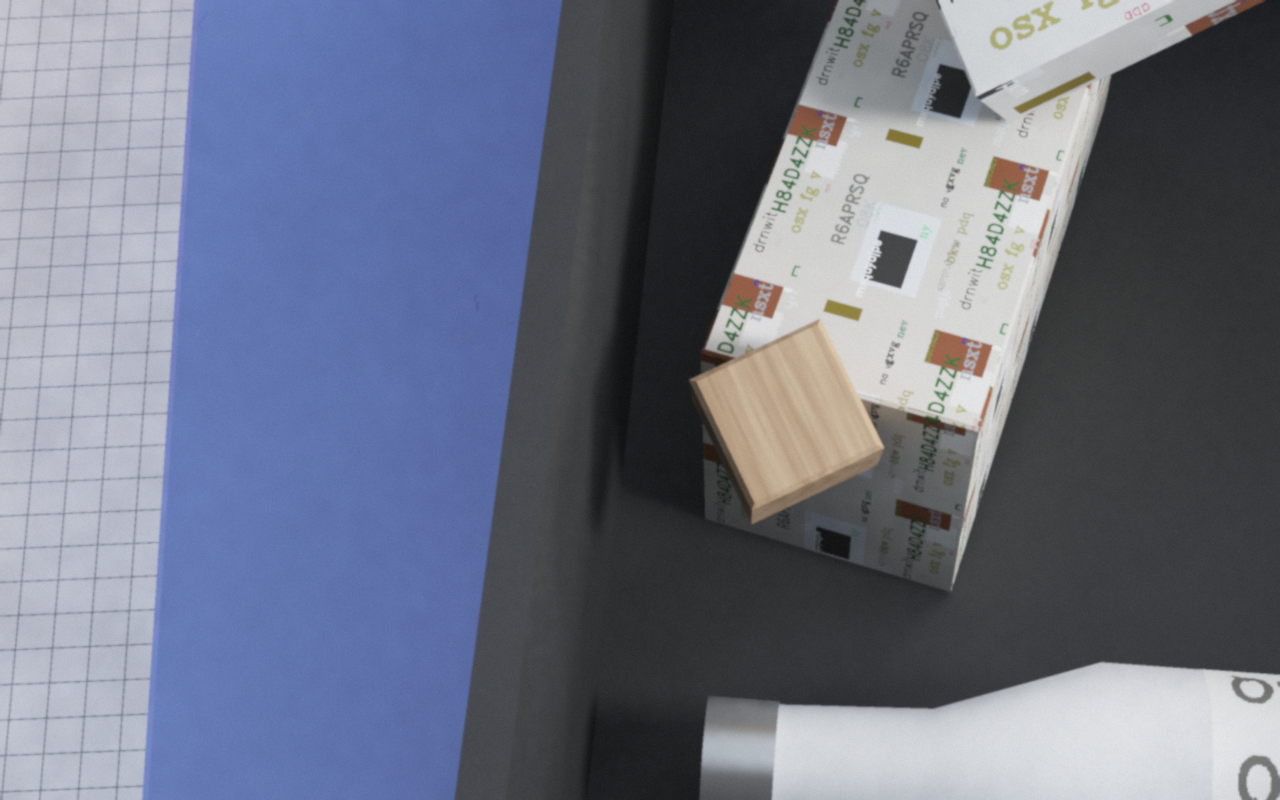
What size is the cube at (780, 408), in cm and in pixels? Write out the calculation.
Actual span ~ 3.5 cm
Edges: (753, 350), (820, 491)
Span in the image = sqrt((820 - 753)**2 + (491 - 350)**2) = 156 px
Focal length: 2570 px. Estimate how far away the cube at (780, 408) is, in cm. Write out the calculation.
Depth = focal length * actual span / span in the image = 2570 * 3.5 / 156 = 57.7 cm
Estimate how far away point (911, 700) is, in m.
0.655
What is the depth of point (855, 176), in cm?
62.2
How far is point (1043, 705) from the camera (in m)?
0.597
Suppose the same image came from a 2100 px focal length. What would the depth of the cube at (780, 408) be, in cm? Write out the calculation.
Depth = focal length * actual span / span in the image = 2100 * 3.5 / 156 = 47.1 cm
